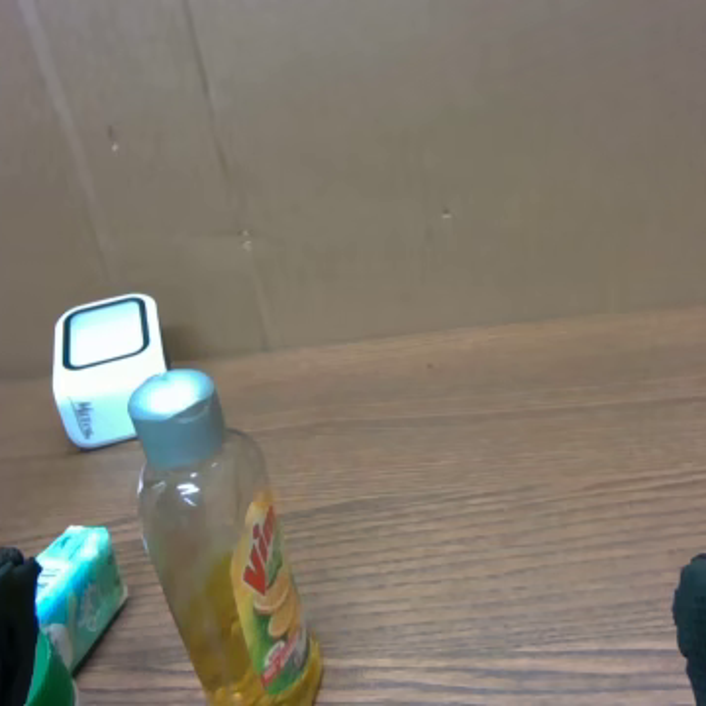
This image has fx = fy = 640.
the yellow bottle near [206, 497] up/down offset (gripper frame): Down 0.071 meters
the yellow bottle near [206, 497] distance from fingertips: 0.147 meters
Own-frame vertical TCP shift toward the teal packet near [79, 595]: Down
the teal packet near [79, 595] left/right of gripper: Left
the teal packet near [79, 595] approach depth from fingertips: 0.167 meters
